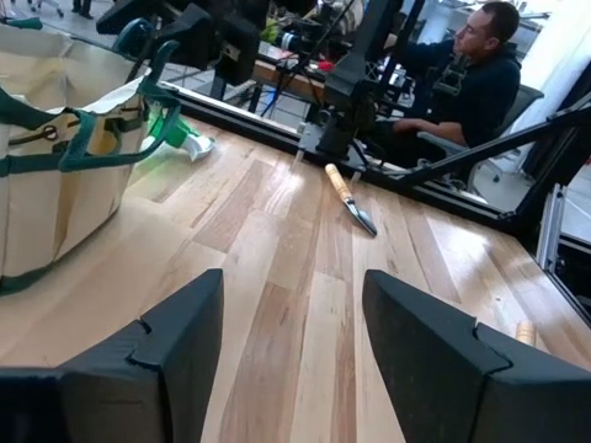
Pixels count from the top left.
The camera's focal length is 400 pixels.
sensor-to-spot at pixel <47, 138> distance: 22 cm.
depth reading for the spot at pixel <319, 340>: 34 cm.
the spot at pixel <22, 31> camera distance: 31 cm.
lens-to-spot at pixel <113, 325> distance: 27 cm.
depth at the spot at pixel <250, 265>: 40 cm.
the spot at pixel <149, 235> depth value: 38 cm.
